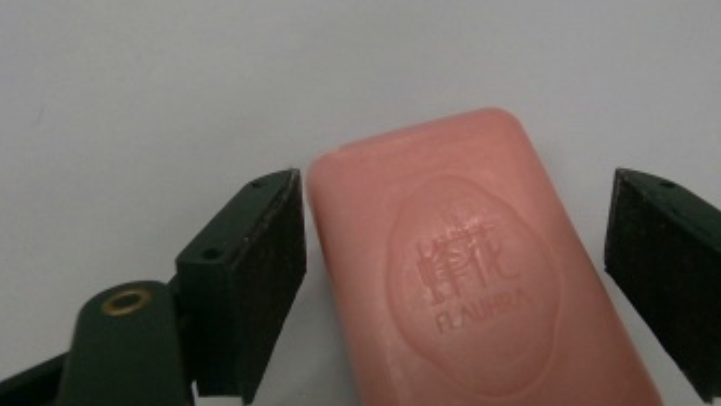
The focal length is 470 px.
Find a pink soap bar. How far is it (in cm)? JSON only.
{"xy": [491, 344], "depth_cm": 8.3}
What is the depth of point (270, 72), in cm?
14.6
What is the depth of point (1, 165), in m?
0.130
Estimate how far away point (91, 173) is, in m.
0.129
